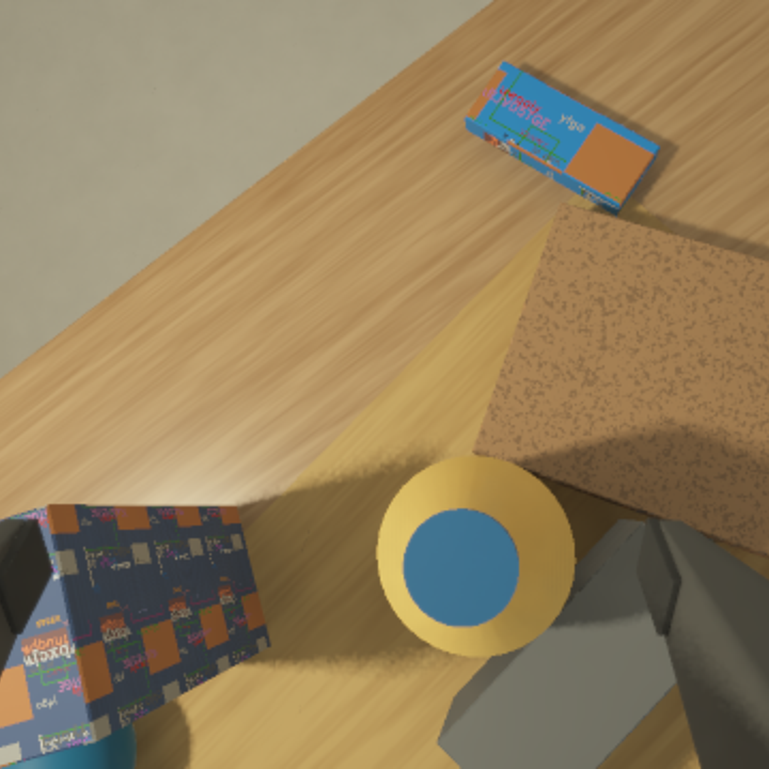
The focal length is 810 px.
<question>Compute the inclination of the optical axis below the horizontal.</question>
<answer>77°.</answer>
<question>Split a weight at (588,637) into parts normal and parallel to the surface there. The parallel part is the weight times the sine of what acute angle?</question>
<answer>0°.</answer>
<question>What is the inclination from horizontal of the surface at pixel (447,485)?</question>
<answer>63°.</answer>
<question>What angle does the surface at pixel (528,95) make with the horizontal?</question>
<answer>0°.</answer>
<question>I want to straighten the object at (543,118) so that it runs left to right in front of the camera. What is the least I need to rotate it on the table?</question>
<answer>35°.</answer>
